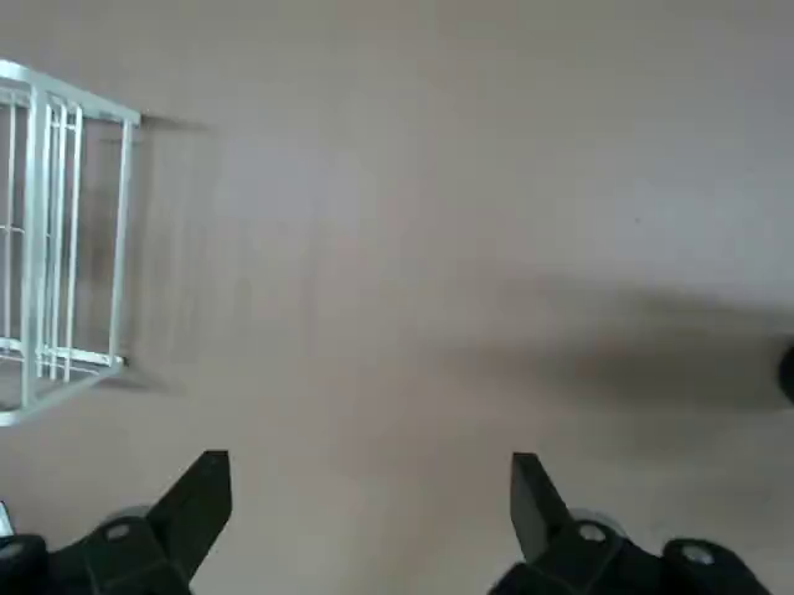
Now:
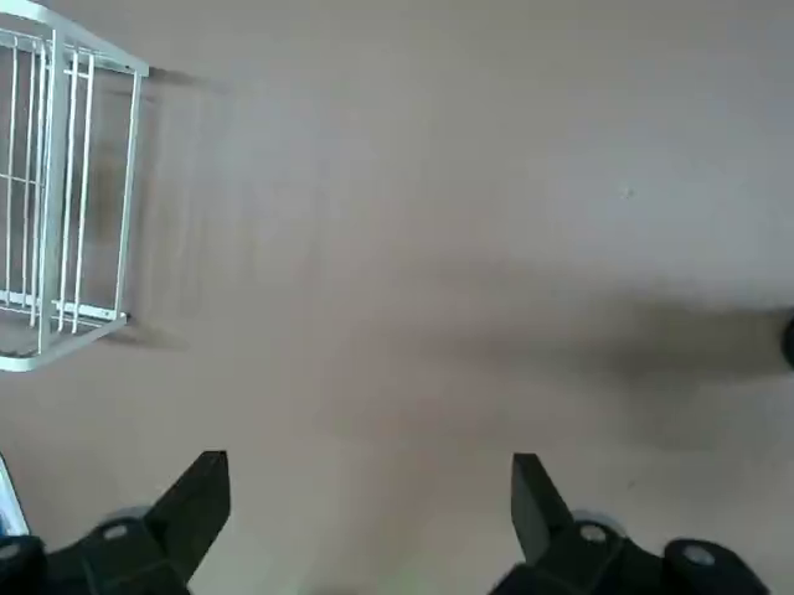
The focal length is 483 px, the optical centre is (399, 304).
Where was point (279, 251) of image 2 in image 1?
[273, 289]
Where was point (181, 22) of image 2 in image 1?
[170, 69]
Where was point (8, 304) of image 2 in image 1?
[7, 352]
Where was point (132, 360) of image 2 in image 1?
[129, 404]
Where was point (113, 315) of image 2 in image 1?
[109, 360]
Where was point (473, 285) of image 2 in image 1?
[472, 318]
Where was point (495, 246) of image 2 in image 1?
[494, 276]
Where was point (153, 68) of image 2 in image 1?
[144, 116]
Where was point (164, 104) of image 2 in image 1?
[156, 149]
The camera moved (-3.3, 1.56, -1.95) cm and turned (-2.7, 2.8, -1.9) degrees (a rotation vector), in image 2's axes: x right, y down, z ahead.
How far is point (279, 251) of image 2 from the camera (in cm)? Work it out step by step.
Match in image 1: (273, 289)
Lens distortion: small
Without the rotation = (273, 289) rotated by (2.7, -2.8, 1.9) degrees = (248, 261)
Shift in x = 248 - 279 = -31 px
Pixels from centre = 248 - 399 = -151 px
Depth = (focal length × move right - pixels from centre × move ahead) / shift = (483 × (-3.3) - (-151) × (-1.95)) / (-31) = (-1593.9 - 294.45) / (-31) = -1888.35 / (-31) = 60.9 cm
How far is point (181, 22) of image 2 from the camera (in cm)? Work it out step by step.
Match in image 1: (170, 69)
Lens distortion: small
Without the rotation = (170, 69) rotated by (2.7, -2.8, 1.9) degrees = (143, 25)
Shift in x = 143 - 181 = -38 px
Pixels from centre = 143 - 399 = -256 px
Depth = (focal length × move right - pixels from centre × move ahead) / shift = (483 × (-3.3) - (-256) × (-1.95)) / (-38) = (-1593.9 - 499.2) / (-38) = -2093.1 / (-38) = 55.1 cm
